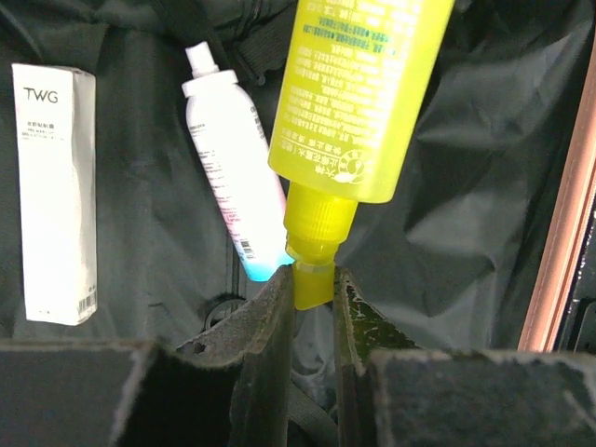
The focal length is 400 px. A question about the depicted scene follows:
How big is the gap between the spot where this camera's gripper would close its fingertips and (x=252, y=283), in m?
0.177

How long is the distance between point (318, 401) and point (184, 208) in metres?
0.196

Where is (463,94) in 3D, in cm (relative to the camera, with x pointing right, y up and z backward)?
(11.4, 8.9, -26.7)

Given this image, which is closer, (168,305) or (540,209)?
(540,209)

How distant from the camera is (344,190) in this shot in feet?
0.397

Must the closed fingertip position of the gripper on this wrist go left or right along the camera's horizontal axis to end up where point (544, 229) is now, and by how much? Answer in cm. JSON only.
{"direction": "right", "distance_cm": 15.6}

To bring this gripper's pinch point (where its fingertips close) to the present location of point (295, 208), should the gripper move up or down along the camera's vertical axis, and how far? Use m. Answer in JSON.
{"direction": "up", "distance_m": 0.023}

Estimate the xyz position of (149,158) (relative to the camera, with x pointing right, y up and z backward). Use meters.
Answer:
(-0.097, 0.043, -0.275)

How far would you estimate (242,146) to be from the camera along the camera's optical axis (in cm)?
25.7

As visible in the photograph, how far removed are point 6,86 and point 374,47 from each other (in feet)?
0.788

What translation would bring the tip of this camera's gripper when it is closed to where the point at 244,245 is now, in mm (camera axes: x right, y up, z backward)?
(-43, 4, -127)

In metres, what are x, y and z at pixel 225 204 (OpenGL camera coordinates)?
(-0.047, 0.013, -0.271)

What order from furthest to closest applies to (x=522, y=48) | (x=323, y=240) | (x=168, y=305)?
(x=168, y=305)
(x=522, y=48)
(x=323, y=240)

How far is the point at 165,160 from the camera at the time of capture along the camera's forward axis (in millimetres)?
276

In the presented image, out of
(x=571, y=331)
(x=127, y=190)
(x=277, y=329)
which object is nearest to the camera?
(x=277, y=329)

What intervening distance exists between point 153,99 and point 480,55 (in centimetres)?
21.5

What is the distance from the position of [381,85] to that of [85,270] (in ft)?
0.826

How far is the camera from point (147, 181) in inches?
10.98

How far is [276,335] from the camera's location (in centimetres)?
8.7

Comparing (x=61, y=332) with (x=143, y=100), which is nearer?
(x=143, y=100)

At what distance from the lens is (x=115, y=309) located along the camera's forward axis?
301 millimetres

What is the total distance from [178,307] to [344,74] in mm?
245

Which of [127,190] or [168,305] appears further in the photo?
[168,305]

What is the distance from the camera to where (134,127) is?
0.883 ft

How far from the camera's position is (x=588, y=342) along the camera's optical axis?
0.398 m

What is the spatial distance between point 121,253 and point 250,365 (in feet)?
0.841

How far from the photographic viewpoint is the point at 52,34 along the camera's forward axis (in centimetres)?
25.3
